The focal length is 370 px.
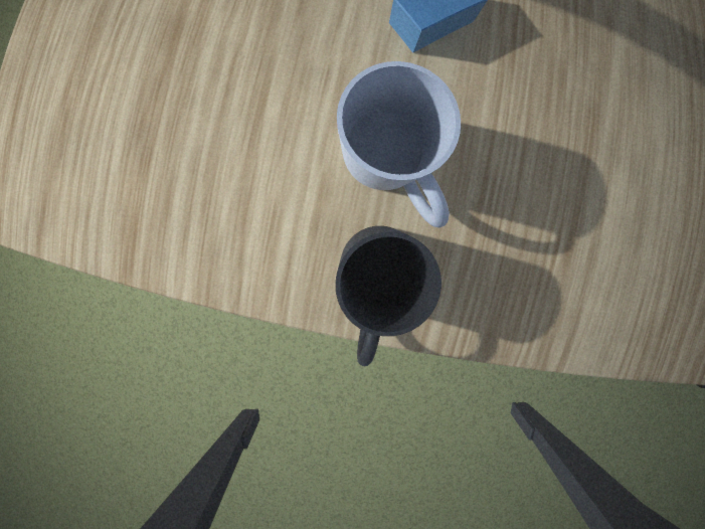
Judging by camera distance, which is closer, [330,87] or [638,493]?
[330,87]

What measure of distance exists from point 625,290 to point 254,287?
1.225 ft

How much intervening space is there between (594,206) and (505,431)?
3.726 ft

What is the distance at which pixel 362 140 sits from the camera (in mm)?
298

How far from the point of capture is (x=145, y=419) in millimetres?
1179

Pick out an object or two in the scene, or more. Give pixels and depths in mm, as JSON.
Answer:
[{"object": "mug", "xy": [385, 286], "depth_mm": 316}, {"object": "block", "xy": [432, 15], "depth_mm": 242}]

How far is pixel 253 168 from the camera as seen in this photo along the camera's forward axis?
30.5cm

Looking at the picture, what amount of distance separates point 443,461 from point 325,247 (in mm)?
1191

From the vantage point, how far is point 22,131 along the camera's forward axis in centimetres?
29.5

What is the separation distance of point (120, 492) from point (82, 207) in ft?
5.39

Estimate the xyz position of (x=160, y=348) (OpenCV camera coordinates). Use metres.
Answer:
(-0.654, 0.286, 1.133)

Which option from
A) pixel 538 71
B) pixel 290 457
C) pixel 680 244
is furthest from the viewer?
pixel 290 457

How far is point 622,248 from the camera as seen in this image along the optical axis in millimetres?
314

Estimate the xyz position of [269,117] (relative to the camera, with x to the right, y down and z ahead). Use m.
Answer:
(-0.072, -0.127, 0.299)

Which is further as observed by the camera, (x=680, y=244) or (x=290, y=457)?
(x=290, y=457)

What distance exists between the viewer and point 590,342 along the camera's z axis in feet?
1.08

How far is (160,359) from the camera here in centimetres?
113.9

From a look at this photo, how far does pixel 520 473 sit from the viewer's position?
3.964 ft
